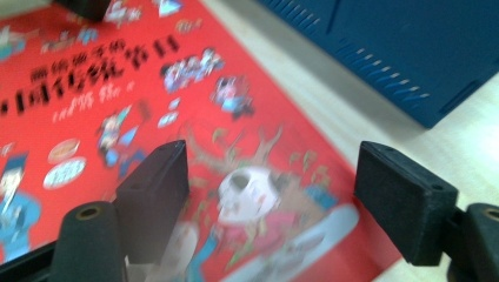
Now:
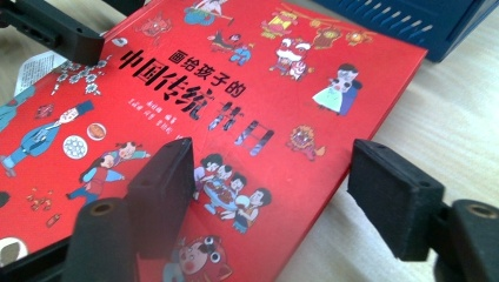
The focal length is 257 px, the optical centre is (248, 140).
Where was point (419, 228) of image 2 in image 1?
on the gripper
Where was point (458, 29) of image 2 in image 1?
[453, 104]
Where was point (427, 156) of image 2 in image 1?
hidden
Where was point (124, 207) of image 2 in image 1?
on the gripper
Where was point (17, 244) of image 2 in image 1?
out of view
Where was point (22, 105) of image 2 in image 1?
out of view
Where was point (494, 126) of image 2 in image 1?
hidden
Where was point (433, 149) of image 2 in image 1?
hidden
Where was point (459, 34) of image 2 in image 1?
[453, 109]
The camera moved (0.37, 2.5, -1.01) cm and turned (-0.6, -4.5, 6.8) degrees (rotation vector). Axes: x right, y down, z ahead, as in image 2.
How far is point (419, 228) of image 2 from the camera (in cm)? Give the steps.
Match in image 1: it moves with the camera, so can't triangulate
Depth by eye ≈ 6.5 cm
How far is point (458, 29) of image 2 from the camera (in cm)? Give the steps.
Match in image 1: (453, 104)
Lens distortion: small
With the camera's turn undone = (453, 104) rotated by (0.6, 4.5, -6.8) degrees = (482, 72)
Parallax in y = 72 - 29 = 43 px
Pixels from centre = 72 - 140 = -68 px
Depth = (focal length * move down - pixels from centre * move ahead) / parallax = (257 * 2.5 - (-68) * (-1.01)) / 43 = (642.5 - 68.68) / 43 = 573.82 / 43 = 13.3 cm
